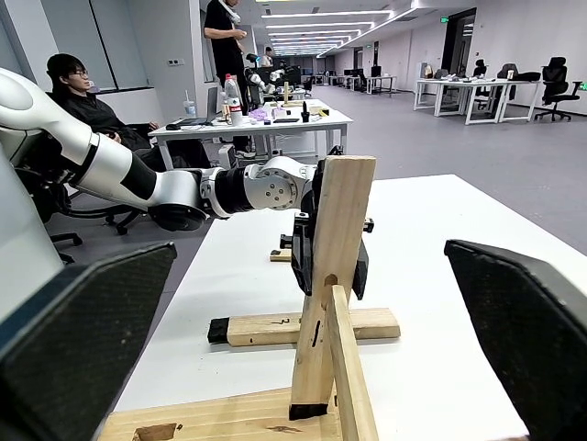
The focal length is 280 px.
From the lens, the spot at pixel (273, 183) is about 13.2 in away.
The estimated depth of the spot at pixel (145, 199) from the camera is 13.6 in.
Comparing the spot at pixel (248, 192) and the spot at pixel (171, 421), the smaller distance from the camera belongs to the spot at pixel (171, 421).
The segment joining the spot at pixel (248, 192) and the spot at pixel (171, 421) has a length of 9.8 in.
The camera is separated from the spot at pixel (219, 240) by 23.7 in.
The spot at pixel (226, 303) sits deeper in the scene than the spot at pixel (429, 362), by 4.5 in.
